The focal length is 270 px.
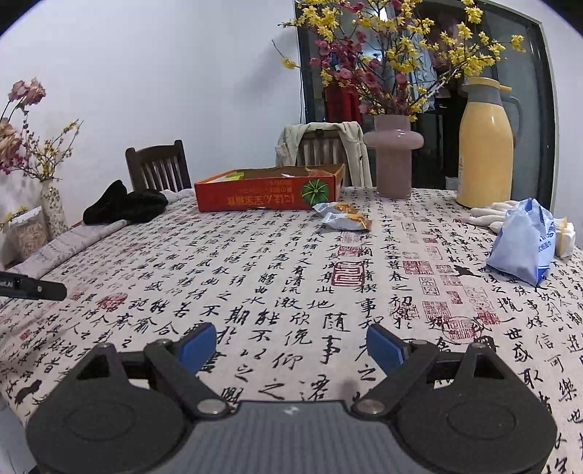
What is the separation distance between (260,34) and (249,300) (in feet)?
7.40

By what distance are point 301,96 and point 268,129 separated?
371mm

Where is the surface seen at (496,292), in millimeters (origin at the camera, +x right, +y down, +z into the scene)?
(216, 32, 226)

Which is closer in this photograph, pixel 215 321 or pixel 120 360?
pixel 120 360

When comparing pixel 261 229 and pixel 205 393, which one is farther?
pixel 261 229

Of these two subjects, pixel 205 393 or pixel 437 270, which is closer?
pixel 205 393

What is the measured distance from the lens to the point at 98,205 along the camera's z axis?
62.7 cm

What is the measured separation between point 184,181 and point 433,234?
1316 mm

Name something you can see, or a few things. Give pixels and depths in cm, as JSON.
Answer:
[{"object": "orange snack box", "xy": [267, 190], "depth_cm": 54.7}, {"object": "yellow thermos jug", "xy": [486, 146], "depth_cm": 42.5}, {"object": "blue-and-white plastic bag", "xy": [521, 245], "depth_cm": 22.7}]

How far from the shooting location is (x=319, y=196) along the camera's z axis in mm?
525

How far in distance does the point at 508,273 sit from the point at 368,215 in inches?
10.94

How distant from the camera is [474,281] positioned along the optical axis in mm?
252

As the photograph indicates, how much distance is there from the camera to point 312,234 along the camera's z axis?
1.361 feet

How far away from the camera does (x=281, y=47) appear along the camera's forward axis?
1618mm

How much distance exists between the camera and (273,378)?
0.17 metres

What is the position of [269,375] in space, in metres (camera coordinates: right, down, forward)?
(-0.017, 0.078, 0.175)

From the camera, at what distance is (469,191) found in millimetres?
492

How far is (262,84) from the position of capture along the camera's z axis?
1.75 meters
